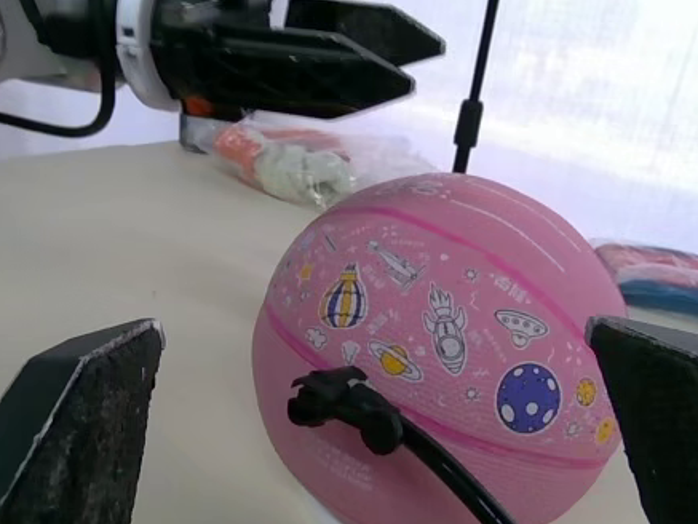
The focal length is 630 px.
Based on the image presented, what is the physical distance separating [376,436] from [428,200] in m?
0.108

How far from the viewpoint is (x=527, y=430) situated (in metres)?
0.233

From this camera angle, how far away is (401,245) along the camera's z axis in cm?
25.4

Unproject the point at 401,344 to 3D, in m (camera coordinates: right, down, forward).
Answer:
(0.020, 0.032, 0.236)

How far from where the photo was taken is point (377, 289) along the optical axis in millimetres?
246

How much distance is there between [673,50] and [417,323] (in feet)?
2.321

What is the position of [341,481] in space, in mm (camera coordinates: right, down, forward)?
(-3, 93, 258)

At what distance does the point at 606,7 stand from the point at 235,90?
70.3 cm

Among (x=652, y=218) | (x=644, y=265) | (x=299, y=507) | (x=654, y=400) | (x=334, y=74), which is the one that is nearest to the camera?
(x=654, y=400)

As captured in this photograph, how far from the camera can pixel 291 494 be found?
31.3cm

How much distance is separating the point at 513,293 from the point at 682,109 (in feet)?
2.221

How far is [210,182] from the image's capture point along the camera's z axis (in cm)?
82.7

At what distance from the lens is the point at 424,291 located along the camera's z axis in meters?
0.241

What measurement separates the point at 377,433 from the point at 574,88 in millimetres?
754

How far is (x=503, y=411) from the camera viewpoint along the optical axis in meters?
0.232

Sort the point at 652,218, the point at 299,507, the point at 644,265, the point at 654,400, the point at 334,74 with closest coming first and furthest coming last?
1. the point at 654,400
2. the point at 334,74
3. the point at 299,507
4. the point at 644,265
5. the point at 652,218

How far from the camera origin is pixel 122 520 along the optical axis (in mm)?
82

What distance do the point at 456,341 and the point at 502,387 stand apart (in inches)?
0.95

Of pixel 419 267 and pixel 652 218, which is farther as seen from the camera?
pixel 652 218

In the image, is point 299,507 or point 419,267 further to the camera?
point 299,507

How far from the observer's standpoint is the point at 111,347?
80 mm

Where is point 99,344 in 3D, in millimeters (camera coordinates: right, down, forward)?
(-33, 11, 80)

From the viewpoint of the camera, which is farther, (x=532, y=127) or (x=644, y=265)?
(x=532, y=127)
